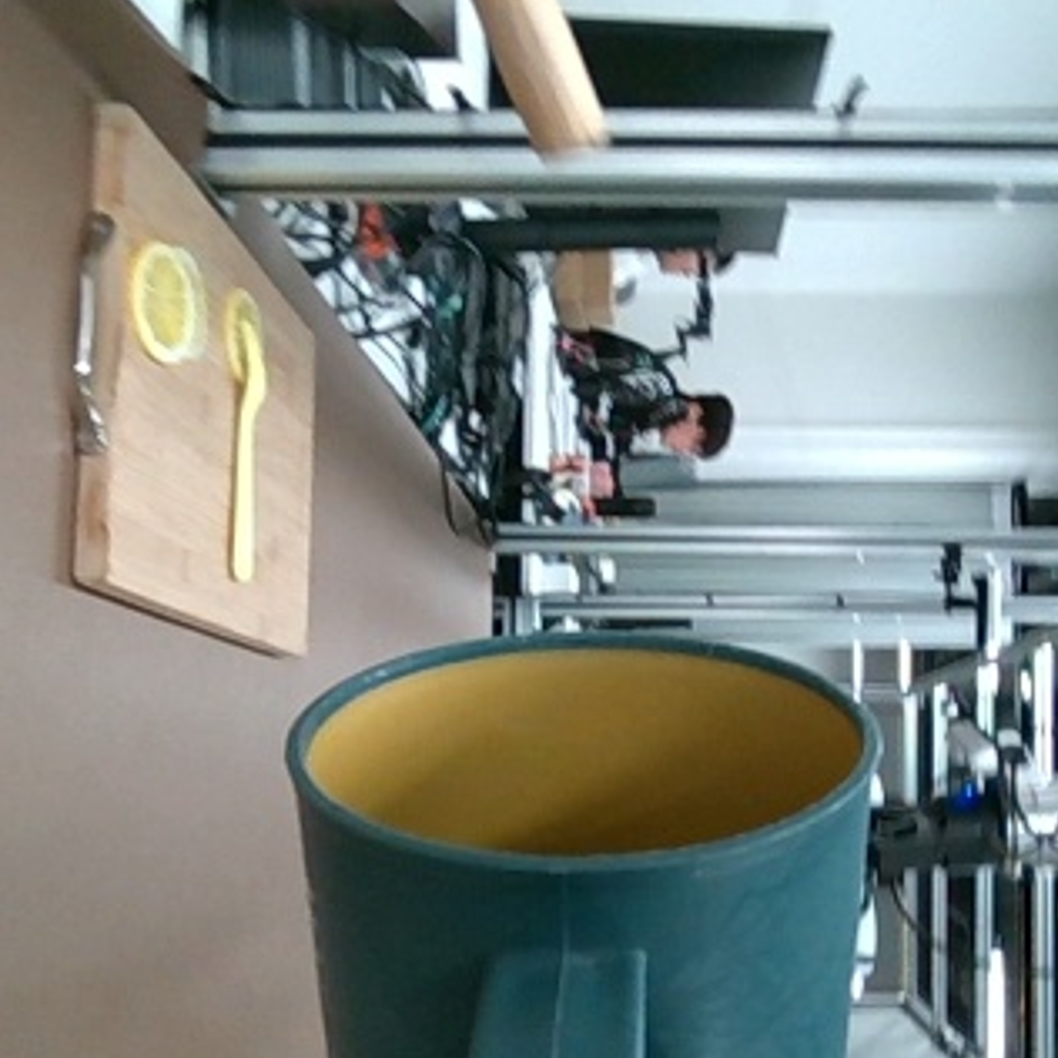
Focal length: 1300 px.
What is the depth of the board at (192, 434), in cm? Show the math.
Physical size ≈ 24.9 cm
Edges: (186, 624), (202, 189)
Size in the image = √((202 - 186)² + (624 - 189)²) = 435 px
Depth = focal length × physical size / size in the image = 1300 × 24.9 / 435 = 74.4 cm
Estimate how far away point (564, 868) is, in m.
0.14
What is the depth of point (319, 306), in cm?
101.7
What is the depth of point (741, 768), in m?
0.20
